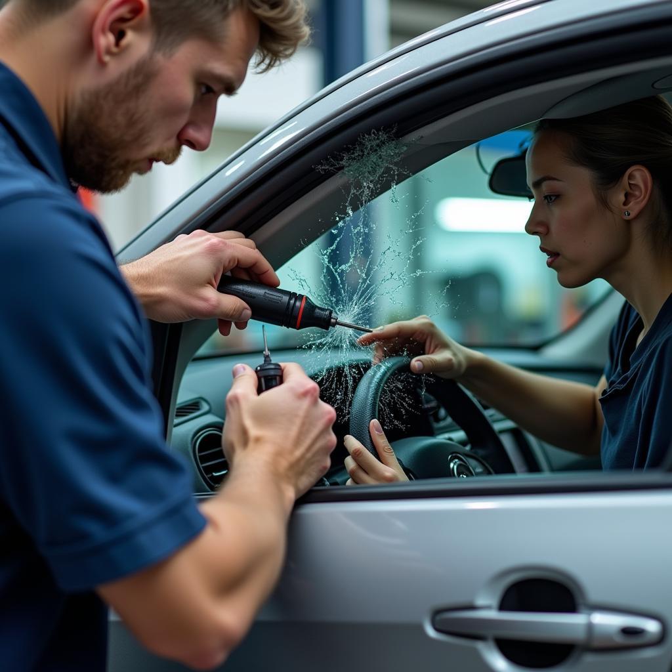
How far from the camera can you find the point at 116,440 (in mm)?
871

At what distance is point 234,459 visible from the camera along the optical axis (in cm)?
112

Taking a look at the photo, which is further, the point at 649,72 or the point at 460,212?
the point at 460,212

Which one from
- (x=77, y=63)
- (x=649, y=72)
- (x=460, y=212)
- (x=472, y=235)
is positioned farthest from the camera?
(x=472, y=235)

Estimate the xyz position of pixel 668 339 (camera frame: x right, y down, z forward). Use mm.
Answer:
(649, 7, 1625)

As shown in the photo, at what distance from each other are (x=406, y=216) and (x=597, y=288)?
6.74 ft

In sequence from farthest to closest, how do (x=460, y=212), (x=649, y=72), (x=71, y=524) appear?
(x=460, y=212) > (x=649, y=72) > (x=71, y=524)

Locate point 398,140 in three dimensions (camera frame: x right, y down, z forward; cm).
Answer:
(10, -32, 134)

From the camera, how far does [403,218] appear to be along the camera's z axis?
4.76ft

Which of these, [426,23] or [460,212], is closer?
[460,212]

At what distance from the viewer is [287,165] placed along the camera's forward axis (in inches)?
53.6

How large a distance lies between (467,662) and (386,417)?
0.56 m

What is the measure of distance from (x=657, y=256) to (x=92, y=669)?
137cm

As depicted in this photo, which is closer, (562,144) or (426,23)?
(562,144)

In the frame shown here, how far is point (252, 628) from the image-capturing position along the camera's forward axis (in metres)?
1.20

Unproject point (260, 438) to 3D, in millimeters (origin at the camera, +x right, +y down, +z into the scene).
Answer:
(-102, 140, 1132)

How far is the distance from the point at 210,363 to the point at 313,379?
0.87 m

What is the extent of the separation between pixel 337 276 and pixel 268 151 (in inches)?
9.9

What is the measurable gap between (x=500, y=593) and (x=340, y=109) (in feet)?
2.49

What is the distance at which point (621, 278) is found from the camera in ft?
5.98

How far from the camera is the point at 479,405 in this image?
82.3 inches

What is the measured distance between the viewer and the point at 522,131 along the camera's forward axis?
157 cm

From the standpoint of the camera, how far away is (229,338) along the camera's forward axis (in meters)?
1.91
